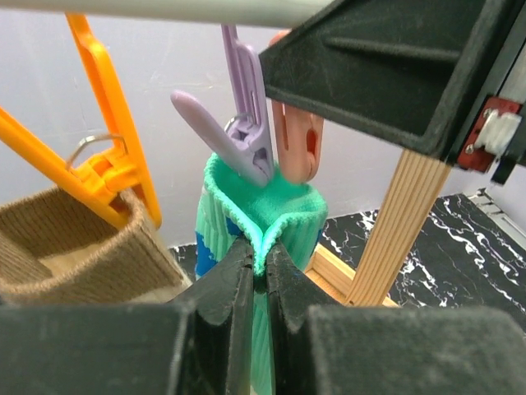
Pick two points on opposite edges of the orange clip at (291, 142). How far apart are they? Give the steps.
True size ≈ 1.8 cm
Edge pixels: (276, 142), (320, 142)
Apparent size = 320 - 276 = 44 px
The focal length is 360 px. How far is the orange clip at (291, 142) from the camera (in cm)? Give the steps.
Distance = focal length · true size / apparent size = 360 · 1.8 / 44 = 14.7 cm
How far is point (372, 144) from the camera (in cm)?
62.0
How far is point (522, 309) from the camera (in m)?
0.559
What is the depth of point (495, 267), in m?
0.622
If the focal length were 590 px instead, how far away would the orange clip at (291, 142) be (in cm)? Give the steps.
Distance = focal length · true size / apparent size = 590 · 1.8 / 44 = 24.1 cm
